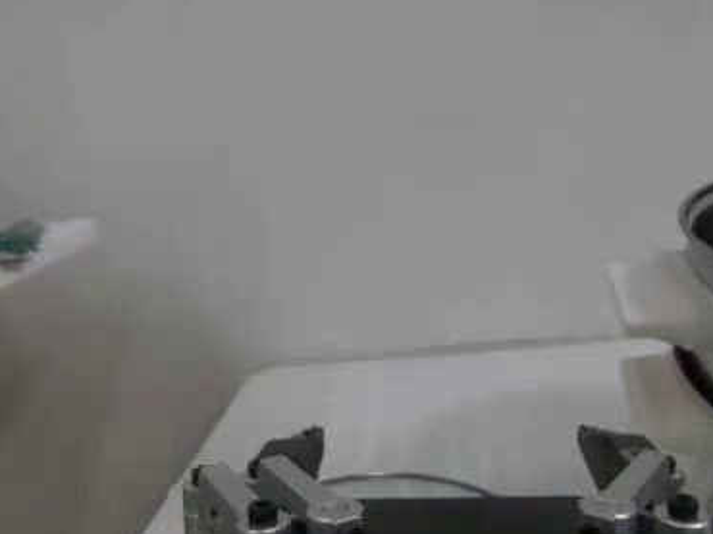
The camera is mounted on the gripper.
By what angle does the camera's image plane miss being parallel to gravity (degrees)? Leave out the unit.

19

